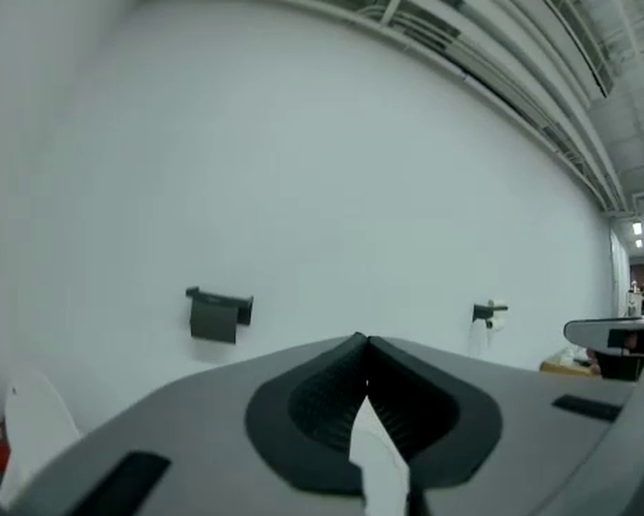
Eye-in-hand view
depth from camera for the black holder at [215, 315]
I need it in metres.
0.550 metres
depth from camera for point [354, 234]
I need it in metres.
0.746 metres
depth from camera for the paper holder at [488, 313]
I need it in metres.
0.780 metres
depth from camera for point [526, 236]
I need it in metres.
0.965 metres
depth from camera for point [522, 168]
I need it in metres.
1.018 metres
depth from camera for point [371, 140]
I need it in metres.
0.780 metres
